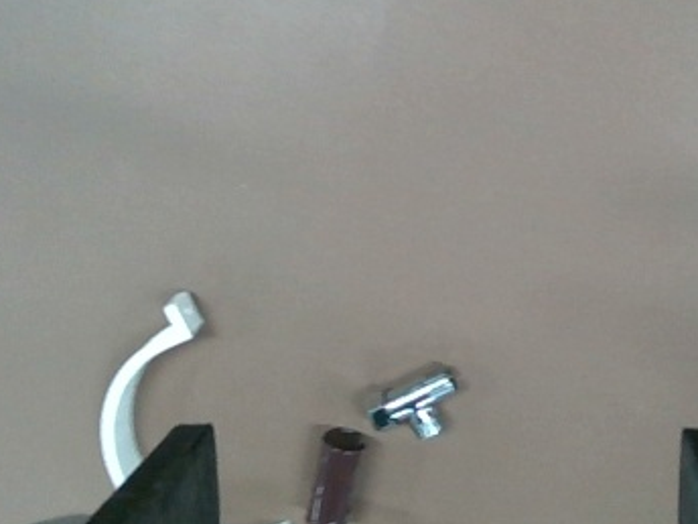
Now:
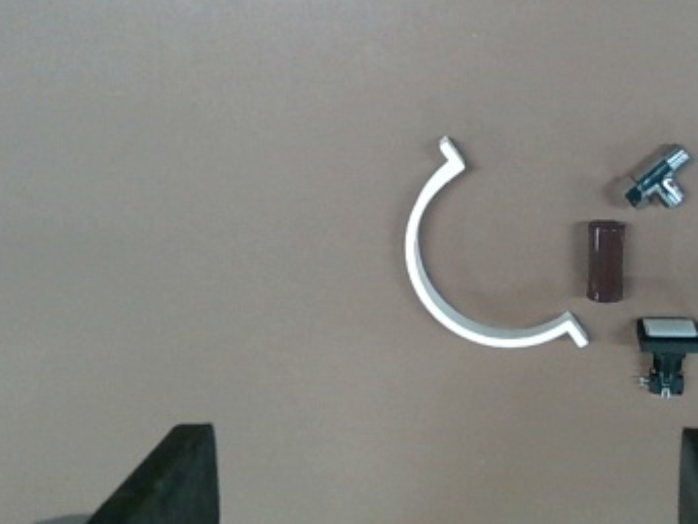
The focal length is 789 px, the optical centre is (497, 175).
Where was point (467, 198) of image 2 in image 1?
[198, 366]
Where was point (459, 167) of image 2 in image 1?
[195, 330]
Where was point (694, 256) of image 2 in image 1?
[444, 496]
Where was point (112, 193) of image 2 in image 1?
out of view
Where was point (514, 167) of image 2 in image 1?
[258, 345]
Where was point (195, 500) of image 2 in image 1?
on the gripper
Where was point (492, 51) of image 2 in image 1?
[259, 209]
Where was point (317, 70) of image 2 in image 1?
[55, 178]
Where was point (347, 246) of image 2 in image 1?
[49, 385]
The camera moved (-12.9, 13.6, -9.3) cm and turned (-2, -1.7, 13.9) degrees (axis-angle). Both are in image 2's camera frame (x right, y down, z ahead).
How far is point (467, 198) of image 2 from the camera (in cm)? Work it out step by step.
Same point in image 1: (198, 366)
Lens distortion: small
Corrected for the turn = (198, 366) rotated by (2, 1.7, -13.9) degrees = (277, 398)
Disparity in y = 398 − 198 = 200 px
Pixels from centre = 398 − 175 = 223 px
Depth = (focal length × move down − pixels from centre × move ahead) / disparity = (789 × 13.6 − 223 × (-9.3)) / 200 = (10730.4 − (-2073.9)) / 200 = 12804.3 / 200 = 64.0 cm
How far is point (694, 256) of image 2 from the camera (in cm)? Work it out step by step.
Same point in image 1: (444, 496)
Lens distortion: small
Corrected for the turn = (444, 496) rotated by (2, 1.7, -13.9) degrees = (542, 465)
Disparity in y = 465 − 256 = 209 px
Pixels from centre = 465 − 175 = 290 px
Depth = (focal length × move down − pixels from centre × move ahead) / disparity = (789 × 13.6 − 290 × (-9.3)) / 209 = (10730.4 − (-2697)) / 209 = 13427.4 / 209 = 64.2 cm
